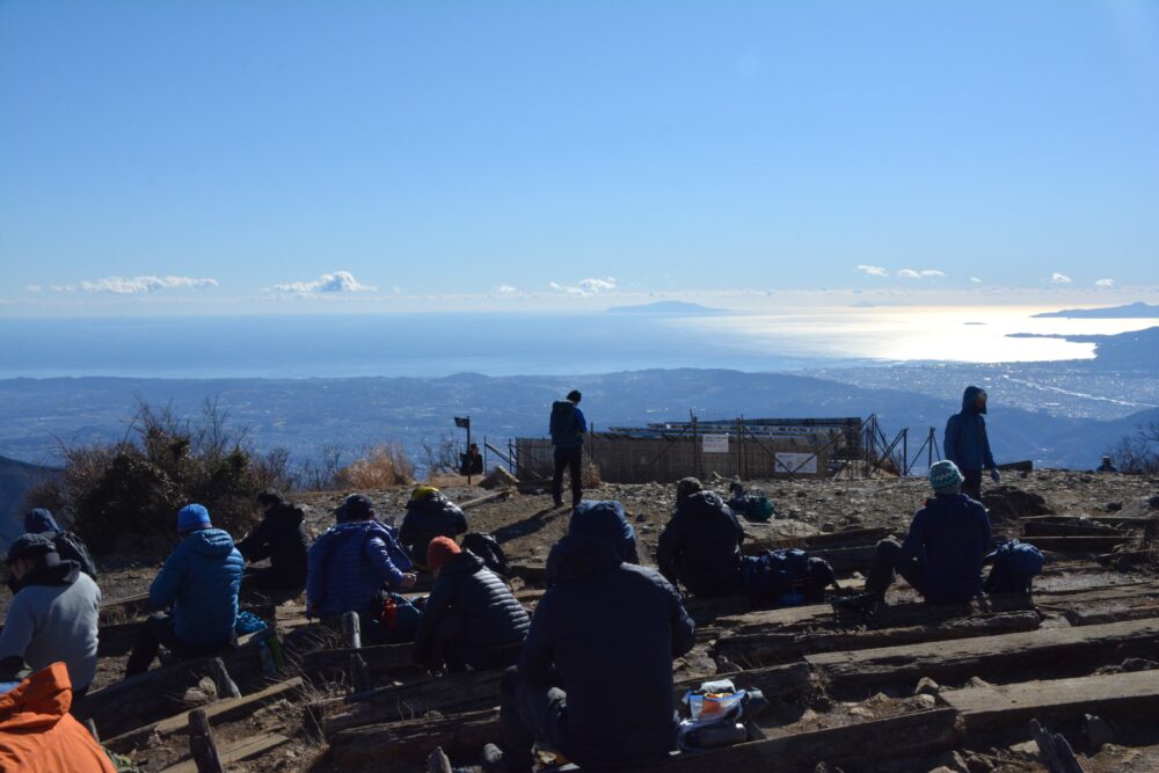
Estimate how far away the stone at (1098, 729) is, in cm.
477.3
